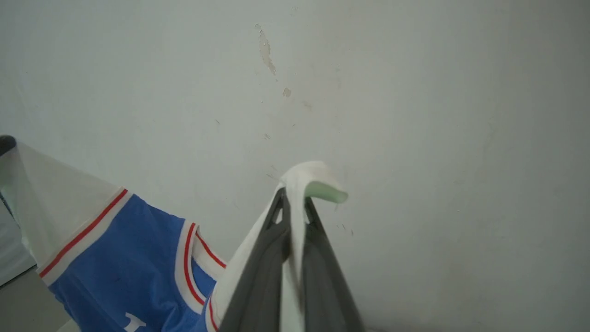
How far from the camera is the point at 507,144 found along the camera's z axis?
0.310 metres

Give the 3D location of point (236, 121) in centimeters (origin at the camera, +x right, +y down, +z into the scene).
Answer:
(-12.2, -12.6, 47.0)

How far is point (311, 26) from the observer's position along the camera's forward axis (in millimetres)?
342

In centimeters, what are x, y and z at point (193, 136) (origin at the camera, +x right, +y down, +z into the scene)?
(-24.2, -10.9, 53.4)

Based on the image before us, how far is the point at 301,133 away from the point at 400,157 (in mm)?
178

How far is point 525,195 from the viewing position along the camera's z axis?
12.85 inches

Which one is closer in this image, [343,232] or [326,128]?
[326,128]

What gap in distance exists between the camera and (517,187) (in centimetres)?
32.7

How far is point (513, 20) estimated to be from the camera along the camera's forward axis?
0.254m

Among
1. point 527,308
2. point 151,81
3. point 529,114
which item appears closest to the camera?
point 529,114

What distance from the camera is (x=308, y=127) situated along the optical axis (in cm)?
41.5

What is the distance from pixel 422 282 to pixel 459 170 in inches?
9.89

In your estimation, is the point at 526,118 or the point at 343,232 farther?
the point at 343,232

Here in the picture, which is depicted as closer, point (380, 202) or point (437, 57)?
point (437, 57)

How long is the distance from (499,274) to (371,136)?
0.339 meters

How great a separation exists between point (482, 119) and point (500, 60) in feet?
0.247

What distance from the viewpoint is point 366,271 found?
506mm

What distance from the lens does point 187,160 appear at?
55.9 centimetres

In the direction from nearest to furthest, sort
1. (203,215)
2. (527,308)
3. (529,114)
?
(529,114), (527,308), (203,215)

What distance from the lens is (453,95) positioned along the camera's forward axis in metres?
0.312

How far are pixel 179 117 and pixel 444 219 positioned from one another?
1.916 ft

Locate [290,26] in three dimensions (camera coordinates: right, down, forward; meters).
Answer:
(-0.009, -0.244, 0.352)

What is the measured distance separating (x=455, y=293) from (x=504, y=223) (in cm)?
18.0
